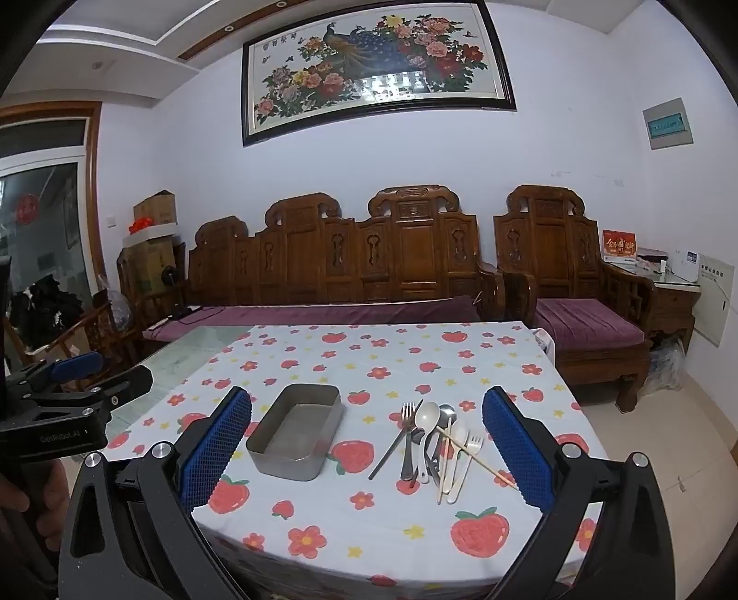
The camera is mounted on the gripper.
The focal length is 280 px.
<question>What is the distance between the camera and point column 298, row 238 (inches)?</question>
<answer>About 67.5 inches</answer>
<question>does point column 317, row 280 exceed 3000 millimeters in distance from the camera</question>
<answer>No</answer>
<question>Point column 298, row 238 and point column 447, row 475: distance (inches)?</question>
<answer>About 63.6 inches</answer>
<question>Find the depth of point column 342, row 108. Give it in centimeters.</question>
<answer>About 142.9 centimeters</answer>
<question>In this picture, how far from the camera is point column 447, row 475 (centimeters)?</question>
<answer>About 37.4 centimeters</answer>
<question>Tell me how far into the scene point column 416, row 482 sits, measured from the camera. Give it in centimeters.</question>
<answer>About 37.1 centimeters</answer>
